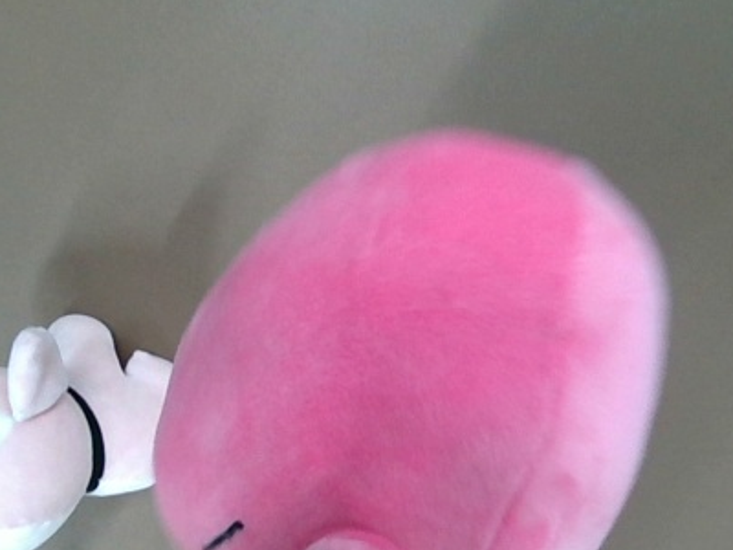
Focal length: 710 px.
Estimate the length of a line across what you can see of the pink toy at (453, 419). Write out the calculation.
Physical size ≈ 14.0 cm
Edge pixels: (160, 430), (650, 413)
Size in the image = √((650 − 160)² + (430 − 413)²) = 490 px
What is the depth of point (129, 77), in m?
0.421
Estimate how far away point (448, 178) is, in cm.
20.7
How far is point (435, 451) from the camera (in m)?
0.180
